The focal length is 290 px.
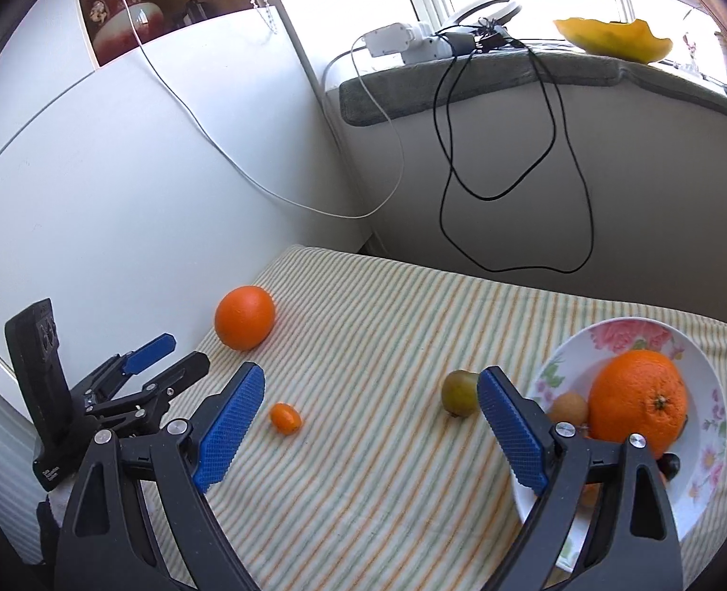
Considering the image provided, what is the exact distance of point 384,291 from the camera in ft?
0.982

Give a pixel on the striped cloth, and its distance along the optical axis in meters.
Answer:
(391, 321), 0.269 meters

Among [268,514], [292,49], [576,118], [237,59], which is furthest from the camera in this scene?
[292,49]

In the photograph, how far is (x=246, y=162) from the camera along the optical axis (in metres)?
0.356

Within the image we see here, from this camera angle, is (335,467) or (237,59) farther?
(237,59)

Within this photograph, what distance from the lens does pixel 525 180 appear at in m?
0.341

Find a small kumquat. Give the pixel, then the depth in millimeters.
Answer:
(285, 418), 216 millimeters

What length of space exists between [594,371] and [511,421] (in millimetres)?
134

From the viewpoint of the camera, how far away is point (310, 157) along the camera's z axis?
444 mm

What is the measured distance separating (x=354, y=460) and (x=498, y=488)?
10.4 cm

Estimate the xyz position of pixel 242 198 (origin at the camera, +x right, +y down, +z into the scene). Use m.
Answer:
(-0.170, -0.134, 0.367)

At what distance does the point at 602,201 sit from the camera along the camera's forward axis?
287 mm

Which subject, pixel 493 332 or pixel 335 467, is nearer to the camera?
pixel 335 467

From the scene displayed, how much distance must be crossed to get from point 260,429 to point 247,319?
112 mm

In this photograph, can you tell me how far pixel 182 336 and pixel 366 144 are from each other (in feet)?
1.332

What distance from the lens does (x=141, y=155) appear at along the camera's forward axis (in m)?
0.236

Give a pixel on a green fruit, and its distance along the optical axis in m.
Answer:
[459, 392], 0.179 m

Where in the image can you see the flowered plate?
(699, 501)

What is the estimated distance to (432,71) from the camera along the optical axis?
29.4 cm

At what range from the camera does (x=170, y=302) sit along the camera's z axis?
0.311 meters

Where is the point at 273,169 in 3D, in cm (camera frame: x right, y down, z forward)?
(-13.6, -18.8, 39.4)

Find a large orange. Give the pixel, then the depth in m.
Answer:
(244, 316), 0.282 m
